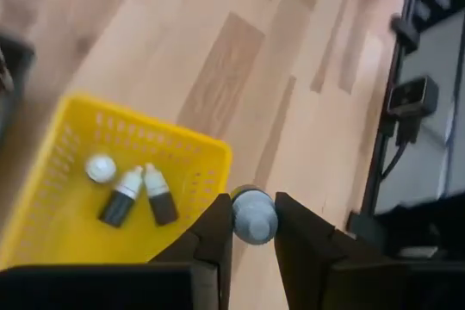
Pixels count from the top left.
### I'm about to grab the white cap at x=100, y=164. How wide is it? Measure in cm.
approx. 2.2 centimeters

